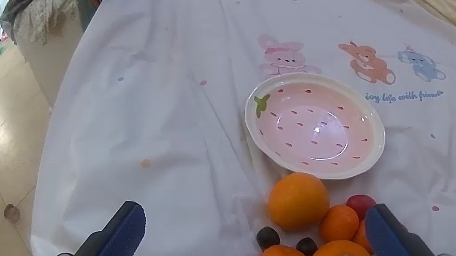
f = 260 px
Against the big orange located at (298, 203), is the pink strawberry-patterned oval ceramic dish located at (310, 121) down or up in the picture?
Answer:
Up.
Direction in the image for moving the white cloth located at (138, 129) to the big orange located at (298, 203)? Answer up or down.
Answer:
Down.
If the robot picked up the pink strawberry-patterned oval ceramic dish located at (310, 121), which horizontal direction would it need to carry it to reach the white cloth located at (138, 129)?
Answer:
Left.
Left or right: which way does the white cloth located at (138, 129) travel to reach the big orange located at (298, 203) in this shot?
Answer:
Right.
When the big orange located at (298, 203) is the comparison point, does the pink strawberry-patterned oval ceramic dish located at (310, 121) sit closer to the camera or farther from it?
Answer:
Farther.
